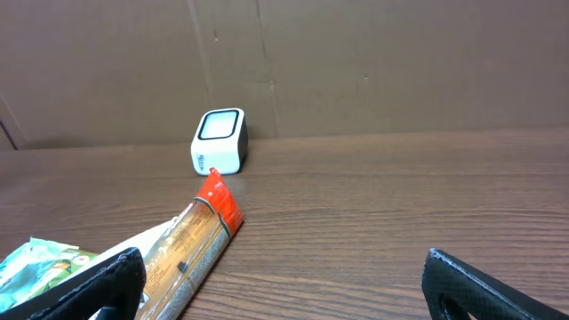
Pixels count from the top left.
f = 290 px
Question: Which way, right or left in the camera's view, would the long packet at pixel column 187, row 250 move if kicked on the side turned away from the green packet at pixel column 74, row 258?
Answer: Left.

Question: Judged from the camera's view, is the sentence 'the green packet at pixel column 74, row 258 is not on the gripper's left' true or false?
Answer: False.

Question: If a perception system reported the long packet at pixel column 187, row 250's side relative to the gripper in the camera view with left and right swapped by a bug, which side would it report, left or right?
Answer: Right.

